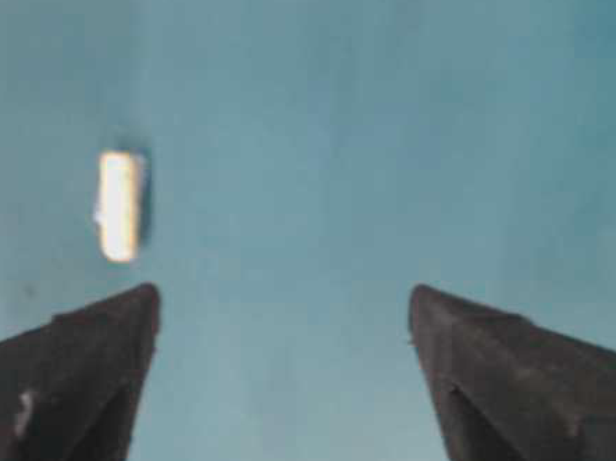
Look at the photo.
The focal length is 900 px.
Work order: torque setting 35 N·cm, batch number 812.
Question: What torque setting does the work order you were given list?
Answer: 35 N·cm

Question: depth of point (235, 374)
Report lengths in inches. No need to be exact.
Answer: Looks like 9 inches.

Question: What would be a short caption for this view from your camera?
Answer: Small pale object on blue-green surface

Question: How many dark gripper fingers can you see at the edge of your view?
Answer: Two

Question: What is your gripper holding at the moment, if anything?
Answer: Nothing

